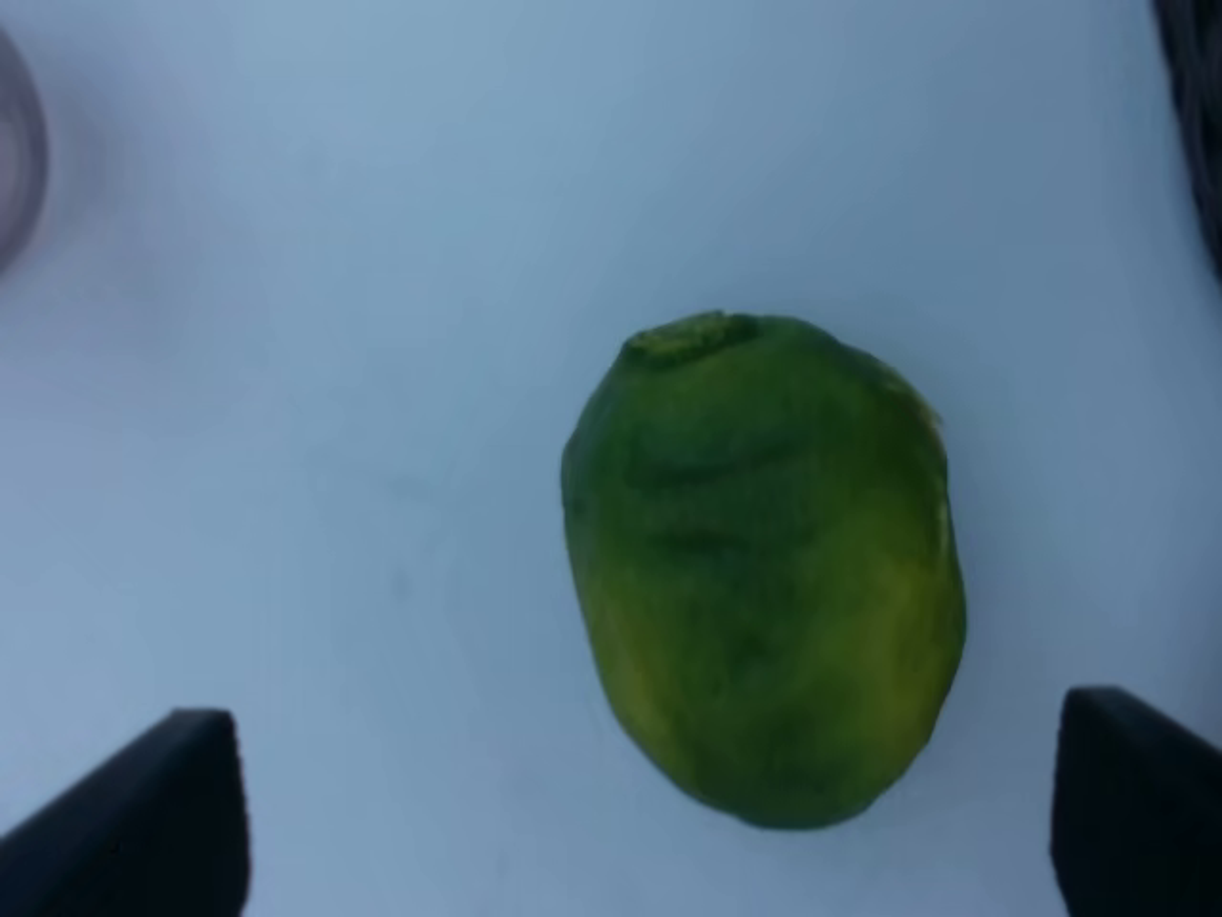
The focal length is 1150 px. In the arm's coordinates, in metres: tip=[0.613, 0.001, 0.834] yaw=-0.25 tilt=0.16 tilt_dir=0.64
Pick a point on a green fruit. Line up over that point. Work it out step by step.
Green fruit: at (762, 574)
Going straight down, the gripper lands at: (586, 515)
Offset right in the picture ≈ 0.028 m
Offset up in the picture ≈ -0.007 m
Picture right, in the arm's axes = (cos(yaw), sin(yaw)) = (cos(-0.25), sin(-0.25)) = (0.969, -0.247)
Picture up, in the arm's axes = (-sin(yaw), cos(yaw)) = (0.247, 0.969)
Move = offset right × picture right + offset up × picture up = 0.028 × (0.969, -0.247) + (-0.007) × (0.247, 0.969) = (0.025, -0.014) m
Target = tip + move = (0.613, 0.001) + (0.025, -0.014) = (0.638, -0.013) m
Length of the move = √(0.025² + (-0.014)²) = 0.029 m
Already lined up (within 0.02 m)? 0.029 ≥ 0.02, so no
